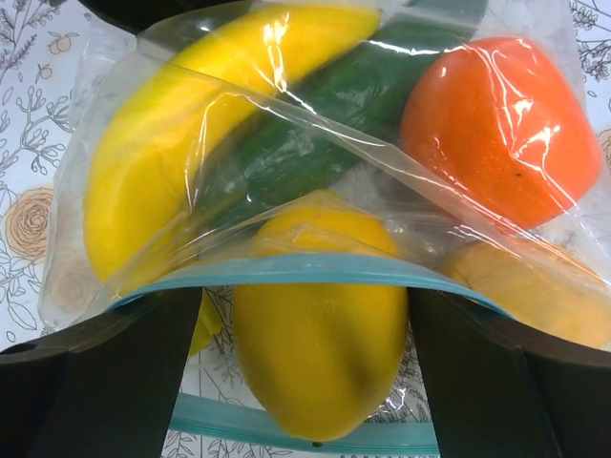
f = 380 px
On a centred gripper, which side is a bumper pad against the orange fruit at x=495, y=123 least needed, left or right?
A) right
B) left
B)
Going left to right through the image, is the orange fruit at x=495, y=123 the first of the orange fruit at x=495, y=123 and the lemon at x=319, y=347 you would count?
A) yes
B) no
B)
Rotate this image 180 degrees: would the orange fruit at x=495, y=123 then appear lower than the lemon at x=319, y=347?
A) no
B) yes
B)
